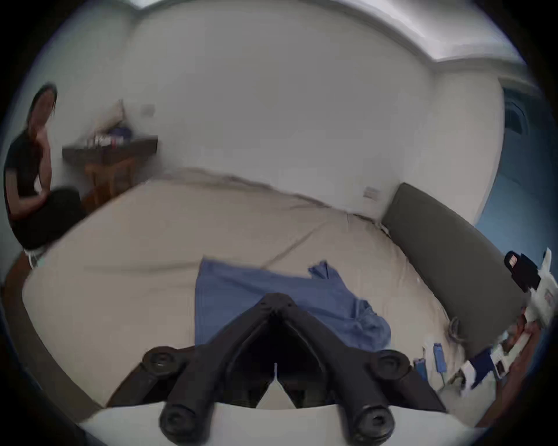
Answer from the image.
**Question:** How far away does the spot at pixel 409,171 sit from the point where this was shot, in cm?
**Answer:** 118

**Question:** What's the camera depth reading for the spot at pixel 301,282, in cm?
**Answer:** 55

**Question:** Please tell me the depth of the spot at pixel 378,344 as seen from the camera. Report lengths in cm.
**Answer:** 37

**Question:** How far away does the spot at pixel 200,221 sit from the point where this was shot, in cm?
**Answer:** 67

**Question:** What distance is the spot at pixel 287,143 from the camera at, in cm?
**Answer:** 117

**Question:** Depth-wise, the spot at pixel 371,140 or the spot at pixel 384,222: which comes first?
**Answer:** spot at pixel 371,140

